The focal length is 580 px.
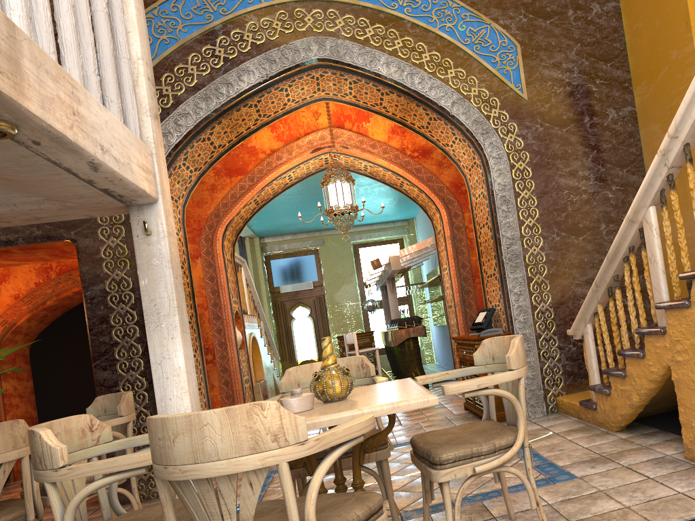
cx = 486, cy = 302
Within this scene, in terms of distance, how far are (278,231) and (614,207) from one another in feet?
38.1

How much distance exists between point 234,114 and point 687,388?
561cm

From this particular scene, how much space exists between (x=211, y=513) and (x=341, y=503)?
52cm

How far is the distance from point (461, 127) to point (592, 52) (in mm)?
1968

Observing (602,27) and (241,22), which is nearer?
(241,22)

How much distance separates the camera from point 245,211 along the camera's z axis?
9.66 m

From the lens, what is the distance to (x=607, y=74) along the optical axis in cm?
727

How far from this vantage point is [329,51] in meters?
6.37

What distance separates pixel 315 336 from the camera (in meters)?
17.0

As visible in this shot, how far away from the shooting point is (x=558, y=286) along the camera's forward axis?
275 inches

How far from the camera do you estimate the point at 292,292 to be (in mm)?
16957

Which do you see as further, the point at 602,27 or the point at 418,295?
the point at 418,295

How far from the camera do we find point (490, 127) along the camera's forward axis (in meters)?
6.77

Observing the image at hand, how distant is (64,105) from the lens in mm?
2746

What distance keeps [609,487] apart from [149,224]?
370 cm

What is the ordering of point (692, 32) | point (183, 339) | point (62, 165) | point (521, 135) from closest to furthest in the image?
point (62, 165) < point (183, 339) < point (692, 32) < point (521, 135)

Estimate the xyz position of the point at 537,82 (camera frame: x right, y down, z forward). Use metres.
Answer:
(0.58, -2.68, 7.05)

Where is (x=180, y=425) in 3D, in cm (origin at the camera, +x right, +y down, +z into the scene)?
(-99, 40, 188)

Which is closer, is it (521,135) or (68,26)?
(68,26)

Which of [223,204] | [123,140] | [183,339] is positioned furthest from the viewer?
[223,204]

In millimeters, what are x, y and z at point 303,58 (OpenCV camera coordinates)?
(-2050, -2660, 6302)

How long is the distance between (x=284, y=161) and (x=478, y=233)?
3.81m

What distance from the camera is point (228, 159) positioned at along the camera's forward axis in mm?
9163
